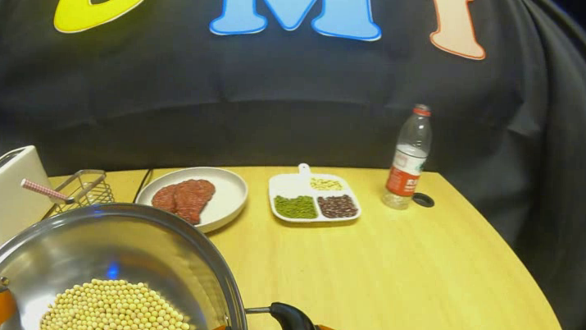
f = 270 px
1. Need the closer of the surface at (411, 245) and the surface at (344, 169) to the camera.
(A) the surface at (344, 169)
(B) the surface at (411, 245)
B
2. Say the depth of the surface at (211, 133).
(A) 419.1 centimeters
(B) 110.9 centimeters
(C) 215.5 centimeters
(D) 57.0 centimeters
D
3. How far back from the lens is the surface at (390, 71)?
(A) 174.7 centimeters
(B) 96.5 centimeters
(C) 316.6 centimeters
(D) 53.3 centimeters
D
